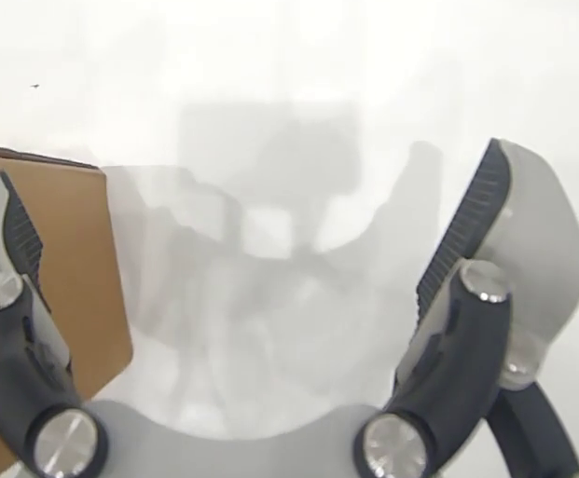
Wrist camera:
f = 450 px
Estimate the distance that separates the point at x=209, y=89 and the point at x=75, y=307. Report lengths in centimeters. approx. 9 centimetres
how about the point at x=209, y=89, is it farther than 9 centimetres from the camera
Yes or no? yes
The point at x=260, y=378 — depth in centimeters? approx. 17 centimetres
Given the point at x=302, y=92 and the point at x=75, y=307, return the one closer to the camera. the point at x=75, y=307
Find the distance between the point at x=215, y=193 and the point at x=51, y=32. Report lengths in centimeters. approx. 10 centimetres
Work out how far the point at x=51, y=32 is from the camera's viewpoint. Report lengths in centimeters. approx. 17 centimetres
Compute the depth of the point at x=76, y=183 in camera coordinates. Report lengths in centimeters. approx. 15 centimetres
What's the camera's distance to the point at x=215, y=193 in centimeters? approx. 17 centimetres
